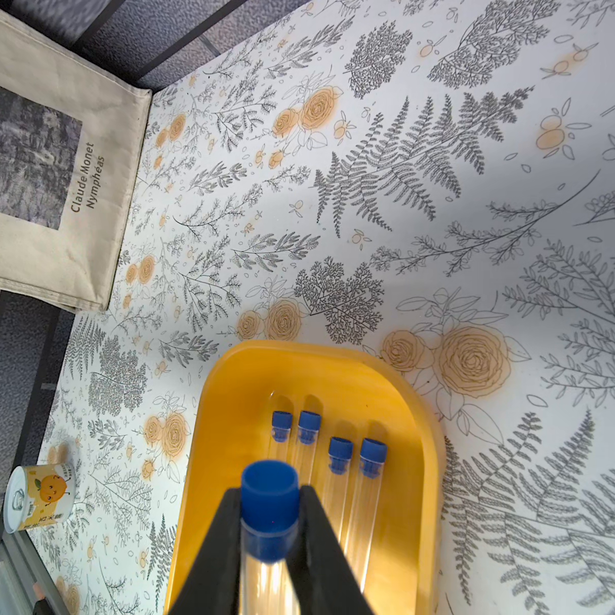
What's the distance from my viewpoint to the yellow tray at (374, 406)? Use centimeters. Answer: 23.3
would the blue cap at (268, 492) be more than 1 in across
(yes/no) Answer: no
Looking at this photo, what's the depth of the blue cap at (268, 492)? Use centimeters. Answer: 8.3
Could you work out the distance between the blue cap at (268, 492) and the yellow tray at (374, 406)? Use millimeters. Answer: 168
